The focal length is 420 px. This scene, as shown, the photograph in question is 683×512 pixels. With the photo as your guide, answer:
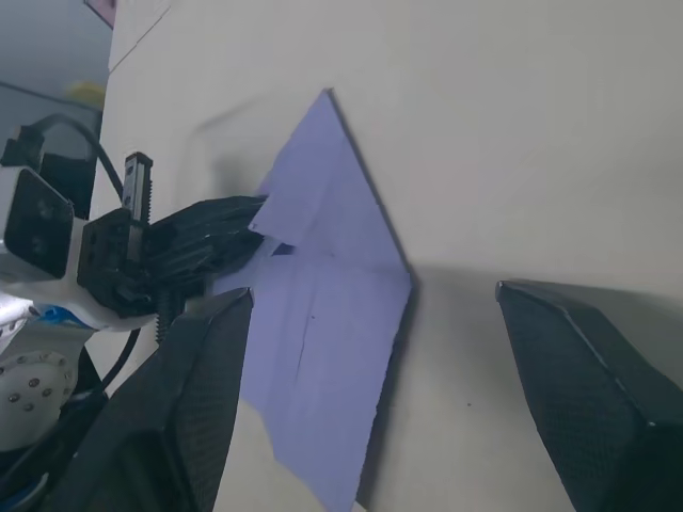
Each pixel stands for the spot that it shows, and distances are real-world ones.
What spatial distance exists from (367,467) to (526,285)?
7.7 centimetres

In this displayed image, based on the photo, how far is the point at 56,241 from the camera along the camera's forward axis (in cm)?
18.4

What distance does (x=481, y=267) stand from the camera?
0.111 meters

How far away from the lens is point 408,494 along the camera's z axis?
11.8cm

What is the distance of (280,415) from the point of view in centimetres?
17.1

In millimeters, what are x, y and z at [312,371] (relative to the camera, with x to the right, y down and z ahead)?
(-11, 45, 157)

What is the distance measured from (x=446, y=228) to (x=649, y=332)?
55 mm

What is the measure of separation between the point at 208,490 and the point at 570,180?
0.100 m

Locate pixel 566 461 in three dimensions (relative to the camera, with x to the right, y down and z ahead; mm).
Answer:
(39, 36, 72)

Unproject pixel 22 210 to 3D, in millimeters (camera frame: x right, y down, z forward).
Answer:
(-131, -17, 170)

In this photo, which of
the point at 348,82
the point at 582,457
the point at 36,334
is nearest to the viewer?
the point at 582,457

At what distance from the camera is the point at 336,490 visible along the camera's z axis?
0.450 ft

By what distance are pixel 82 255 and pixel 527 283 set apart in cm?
19.9

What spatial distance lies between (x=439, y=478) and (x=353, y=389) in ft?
0.125

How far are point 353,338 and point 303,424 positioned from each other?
0.042 metres

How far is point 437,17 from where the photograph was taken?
13.7 cm

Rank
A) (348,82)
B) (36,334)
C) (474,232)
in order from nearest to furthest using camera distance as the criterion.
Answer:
(474,232) < (348,82) < (36,334)

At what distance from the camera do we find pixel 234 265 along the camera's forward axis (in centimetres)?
21.2

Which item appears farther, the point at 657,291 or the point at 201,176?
the point at 201,176

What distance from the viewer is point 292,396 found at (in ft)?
0.544

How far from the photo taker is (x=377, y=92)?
154mm

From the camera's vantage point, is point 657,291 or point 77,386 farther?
point 77,386
